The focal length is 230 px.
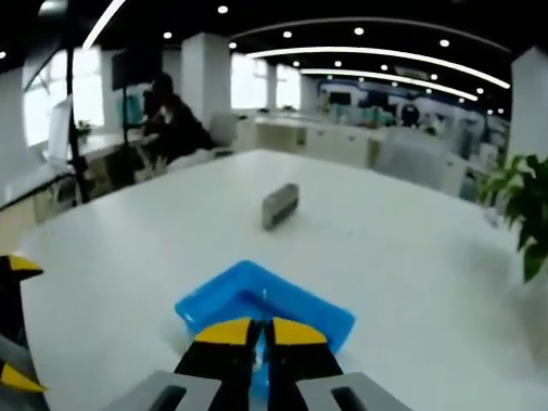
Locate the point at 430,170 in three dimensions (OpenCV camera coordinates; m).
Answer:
(1.004, -0.218, 1.219)

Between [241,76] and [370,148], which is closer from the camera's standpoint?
[370,148]

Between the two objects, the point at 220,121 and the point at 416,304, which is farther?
the point at 220,121

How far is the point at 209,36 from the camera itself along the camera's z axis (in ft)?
9.37

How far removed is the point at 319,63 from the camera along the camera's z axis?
15.594 feet

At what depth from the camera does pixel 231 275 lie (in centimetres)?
29.1

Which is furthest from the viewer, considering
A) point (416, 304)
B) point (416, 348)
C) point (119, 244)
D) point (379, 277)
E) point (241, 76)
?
point (241, 76)

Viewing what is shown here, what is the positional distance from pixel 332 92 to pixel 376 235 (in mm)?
4656

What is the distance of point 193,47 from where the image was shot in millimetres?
2912

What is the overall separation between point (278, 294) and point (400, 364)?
0.19 metres

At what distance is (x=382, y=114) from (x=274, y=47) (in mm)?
2598

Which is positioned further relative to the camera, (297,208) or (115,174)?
(115,174)

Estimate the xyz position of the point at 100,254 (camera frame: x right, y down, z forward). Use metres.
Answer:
(-0.346, 0.100, 0.359)

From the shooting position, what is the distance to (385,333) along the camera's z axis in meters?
0.25

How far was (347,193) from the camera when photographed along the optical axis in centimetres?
69.1

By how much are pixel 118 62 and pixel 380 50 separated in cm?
382.1

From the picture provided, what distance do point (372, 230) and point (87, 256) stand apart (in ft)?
2.04

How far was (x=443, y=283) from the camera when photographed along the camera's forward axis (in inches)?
12.89

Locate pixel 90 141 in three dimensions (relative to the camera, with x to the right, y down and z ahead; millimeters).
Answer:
(-2220, -788, 2075)

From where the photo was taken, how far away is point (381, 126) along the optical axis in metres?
4.03

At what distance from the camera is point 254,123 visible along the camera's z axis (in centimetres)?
296.5

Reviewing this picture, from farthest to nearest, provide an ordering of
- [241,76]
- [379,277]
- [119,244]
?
1. [241,76]
2. [119,244]
3. [379,277]

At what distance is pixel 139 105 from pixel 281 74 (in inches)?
180.00
